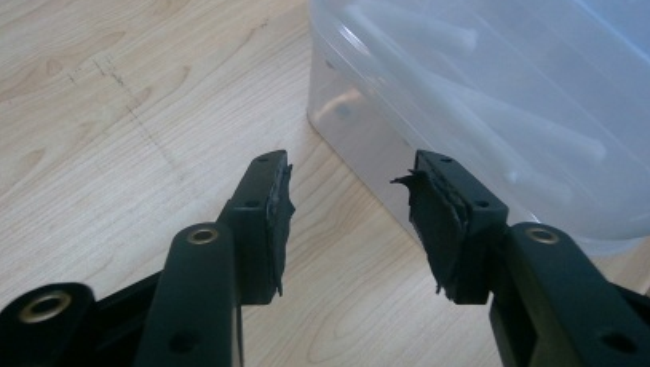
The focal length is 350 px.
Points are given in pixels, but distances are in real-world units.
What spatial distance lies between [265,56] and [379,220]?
0.528ft

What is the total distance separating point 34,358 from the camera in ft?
0.16

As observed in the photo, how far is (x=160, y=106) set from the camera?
0.856 ft

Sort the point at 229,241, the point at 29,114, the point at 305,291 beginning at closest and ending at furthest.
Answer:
the point at 229,241, the point at 305,291, the point at 29,114

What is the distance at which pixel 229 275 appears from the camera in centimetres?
6.3

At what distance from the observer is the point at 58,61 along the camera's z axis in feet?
0.87

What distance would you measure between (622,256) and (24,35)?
487 mm

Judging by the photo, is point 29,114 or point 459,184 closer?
point 459,184

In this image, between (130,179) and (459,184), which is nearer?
(459,184)

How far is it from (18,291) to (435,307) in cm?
26.4

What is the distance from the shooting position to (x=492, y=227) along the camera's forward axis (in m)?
0.08

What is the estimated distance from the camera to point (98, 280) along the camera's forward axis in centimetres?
21.9

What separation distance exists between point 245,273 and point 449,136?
11.4 centimetres

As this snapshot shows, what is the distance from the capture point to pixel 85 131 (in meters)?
0.25

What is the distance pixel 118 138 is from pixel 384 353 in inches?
9.29

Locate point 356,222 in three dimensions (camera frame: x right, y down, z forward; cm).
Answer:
(2.3, 2.8, 24.6)

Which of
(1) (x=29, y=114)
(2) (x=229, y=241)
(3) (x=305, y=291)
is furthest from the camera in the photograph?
(1) (x=29, y=114)

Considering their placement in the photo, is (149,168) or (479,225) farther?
(149,168)

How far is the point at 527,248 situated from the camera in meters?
0.07

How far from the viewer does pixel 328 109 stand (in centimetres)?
23.3

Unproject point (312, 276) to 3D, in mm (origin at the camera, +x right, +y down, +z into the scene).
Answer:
(-9, 62, 231)

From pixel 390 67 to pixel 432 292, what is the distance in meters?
0.15

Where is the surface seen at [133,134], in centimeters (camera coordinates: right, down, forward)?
(-14.0, -3.5, 25.2)
